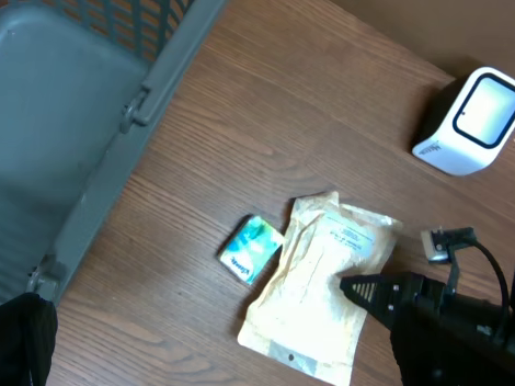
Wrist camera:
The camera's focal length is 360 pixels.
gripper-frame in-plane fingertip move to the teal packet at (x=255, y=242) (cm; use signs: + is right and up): 4.5, -18.0
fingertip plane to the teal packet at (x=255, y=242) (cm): 29.6
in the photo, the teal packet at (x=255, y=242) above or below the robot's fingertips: above
